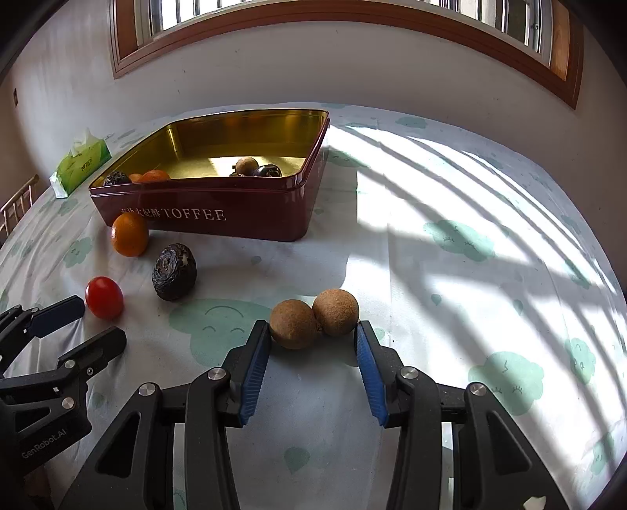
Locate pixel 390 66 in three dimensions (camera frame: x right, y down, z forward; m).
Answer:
(0.189, -0.481, 0.408)

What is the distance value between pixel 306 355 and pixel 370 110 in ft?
1.537

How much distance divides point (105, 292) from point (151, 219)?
83 millimetres

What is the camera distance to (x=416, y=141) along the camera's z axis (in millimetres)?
314

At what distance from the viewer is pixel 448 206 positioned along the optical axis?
20.3 centimetres

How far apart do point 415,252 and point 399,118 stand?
14.21 inches

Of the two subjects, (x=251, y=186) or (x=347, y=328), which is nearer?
(x=347, y=328)

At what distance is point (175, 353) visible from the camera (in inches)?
4.59

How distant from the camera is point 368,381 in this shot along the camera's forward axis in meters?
0.089

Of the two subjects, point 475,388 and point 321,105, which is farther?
point 321,105

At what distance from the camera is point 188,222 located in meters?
0.170

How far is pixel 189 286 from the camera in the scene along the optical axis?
0.138 meters

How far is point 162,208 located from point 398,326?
0.190 meters

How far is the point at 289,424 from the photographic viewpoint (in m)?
0.096

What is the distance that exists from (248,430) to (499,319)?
16.9 cm

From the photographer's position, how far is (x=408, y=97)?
1.507ft

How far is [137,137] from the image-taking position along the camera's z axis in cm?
40.9

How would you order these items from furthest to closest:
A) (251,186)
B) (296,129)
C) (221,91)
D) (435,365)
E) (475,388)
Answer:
(221,91), (296,129), (251,186), (435,365), (475,388)

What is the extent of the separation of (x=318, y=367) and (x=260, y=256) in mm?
84

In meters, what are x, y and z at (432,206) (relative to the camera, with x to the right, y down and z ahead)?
(0.114, -0.056, 0.201)

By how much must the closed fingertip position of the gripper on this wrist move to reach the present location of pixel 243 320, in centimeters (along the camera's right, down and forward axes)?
(-4.1, -0.5, 0.3)

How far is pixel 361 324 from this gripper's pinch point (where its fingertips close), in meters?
0.030

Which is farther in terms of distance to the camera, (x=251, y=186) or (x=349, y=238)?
(x=349, y=238)

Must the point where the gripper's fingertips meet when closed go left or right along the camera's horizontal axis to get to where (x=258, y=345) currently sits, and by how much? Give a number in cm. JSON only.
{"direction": "left", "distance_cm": 2.3}

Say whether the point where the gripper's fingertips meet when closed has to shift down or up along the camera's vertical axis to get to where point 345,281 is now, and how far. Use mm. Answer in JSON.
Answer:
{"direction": "up", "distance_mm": 27}

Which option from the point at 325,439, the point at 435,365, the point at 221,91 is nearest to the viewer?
the point at 325,439

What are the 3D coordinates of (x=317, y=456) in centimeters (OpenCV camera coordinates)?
(0.3, 8.8, 8.5)
